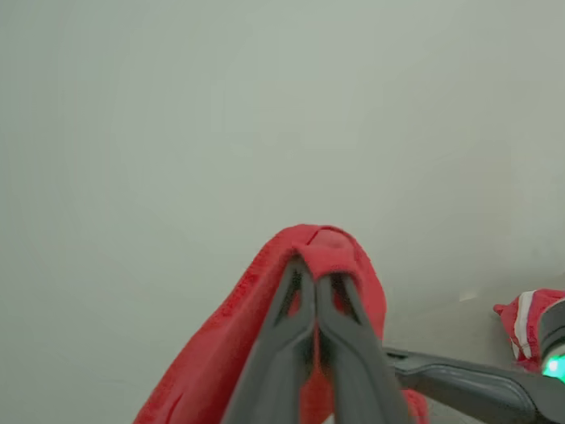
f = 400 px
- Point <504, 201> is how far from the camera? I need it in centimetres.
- Approximately 105.5 cm.
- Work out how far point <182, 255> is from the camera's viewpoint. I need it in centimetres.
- Approximately 66.9 cm.
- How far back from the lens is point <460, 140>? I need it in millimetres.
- About 905 mm from the camera.
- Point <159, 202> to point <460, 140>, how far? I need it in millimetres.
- Around 685 mm, point to point.
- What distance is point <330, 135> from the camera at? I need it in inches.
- It's roughly 29.2 in from the lens.
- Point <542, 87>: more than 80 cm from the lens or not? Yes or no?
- Yes
